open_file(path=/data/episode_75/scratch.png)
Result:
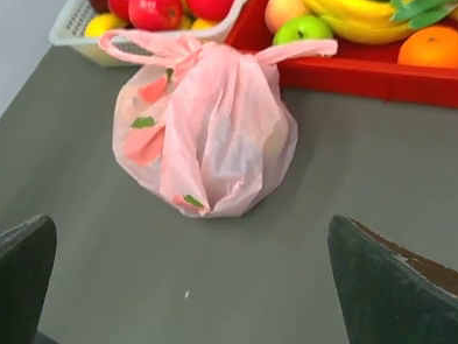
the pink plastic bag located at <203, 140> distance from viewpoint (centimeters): 50
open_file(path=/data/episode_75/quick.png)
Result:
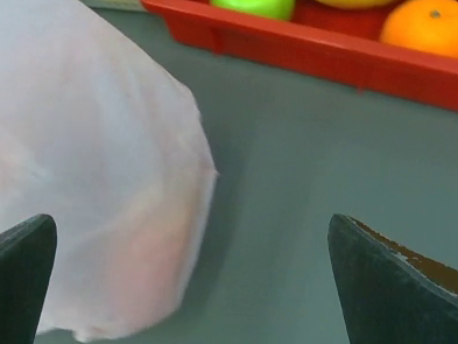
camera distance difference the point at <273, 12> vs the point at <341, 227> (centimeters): 27
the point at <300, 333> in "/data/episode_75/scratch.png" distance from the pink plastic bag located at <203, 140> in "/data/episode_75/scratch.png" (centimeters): 23
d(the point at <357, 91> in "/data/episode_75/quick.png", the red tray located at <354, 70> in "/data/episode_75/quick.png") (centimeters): 3
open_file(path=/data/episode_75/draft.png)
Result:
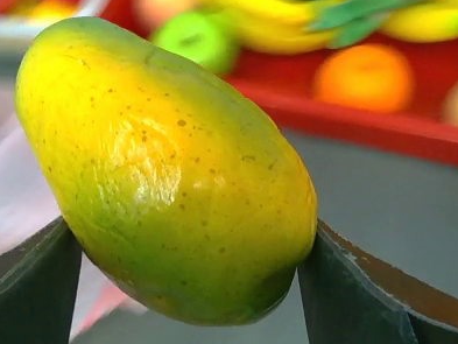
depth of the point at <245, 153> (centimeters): 11
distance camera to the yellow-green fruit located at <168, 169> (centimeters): 10
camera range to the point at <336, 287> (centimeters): 11
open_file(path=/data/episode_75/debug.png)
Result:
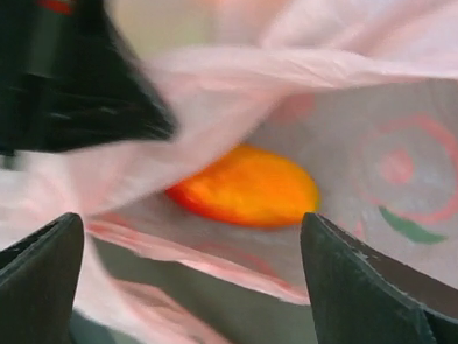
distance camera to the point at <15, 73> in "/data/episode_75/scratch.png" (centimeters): 94
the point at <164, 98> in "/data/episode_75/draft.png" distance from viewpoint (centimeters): 10
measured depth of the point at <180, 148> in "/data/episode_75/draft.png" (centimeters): 10
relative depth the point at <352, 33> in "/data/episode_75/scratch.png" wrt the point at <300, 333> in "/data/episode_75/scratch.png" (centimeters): 12
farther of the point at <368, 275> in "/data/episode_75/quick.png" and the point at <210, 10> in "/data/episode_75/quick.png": point at <210, 10> in "/data/episode_75/quick.png"
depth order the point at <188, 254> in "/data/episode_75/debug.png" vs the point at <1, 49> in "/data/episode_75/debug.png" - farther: point at <188, 254> in "/data/episode_75/debug.png"
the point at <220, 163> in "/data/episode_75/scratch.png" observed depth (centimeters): 49
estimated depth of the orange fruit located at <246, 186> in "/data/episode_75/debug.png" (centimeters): 29
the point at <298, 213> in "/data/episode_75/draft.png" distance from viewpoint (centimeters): 11
